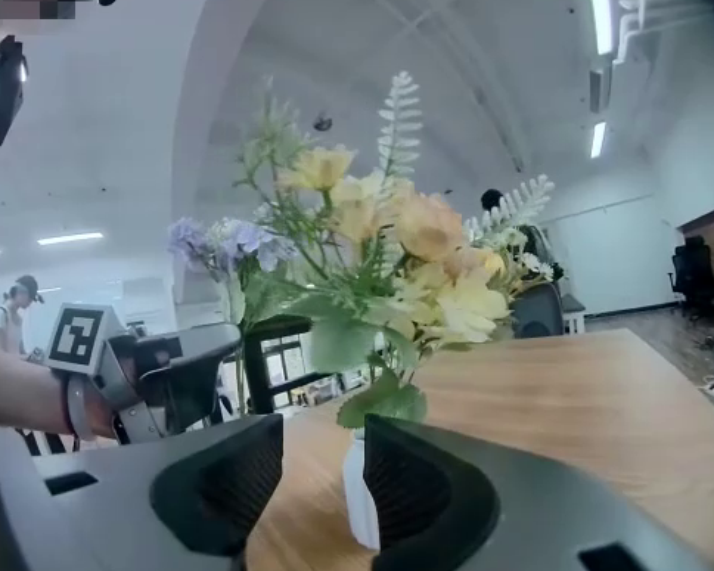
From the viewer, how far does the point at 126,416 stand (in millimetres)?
110

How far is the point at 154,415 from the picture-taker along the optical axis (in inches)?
5.03

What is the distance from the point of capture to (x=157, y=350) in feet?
0.465

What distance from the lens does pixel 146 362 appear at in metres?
0.134

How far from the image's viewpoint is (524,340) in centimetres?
87.3

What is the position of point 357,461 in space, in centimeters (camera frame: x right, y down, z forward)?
(0.5, 15.0, 16.0)

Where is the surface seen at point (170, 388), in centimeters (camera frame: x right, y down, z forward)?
(-16.9, 9.4, 14.7)

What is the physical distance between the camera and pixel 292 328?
73.2cm

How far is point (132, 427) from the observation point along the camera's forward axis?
0.112 metres

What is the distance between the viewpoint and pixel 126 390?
0.114 m

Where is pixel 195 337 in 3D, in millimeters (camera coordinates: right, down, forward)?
(-146, 46, 166)

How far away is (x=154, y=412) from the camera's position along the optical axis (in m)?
0.129
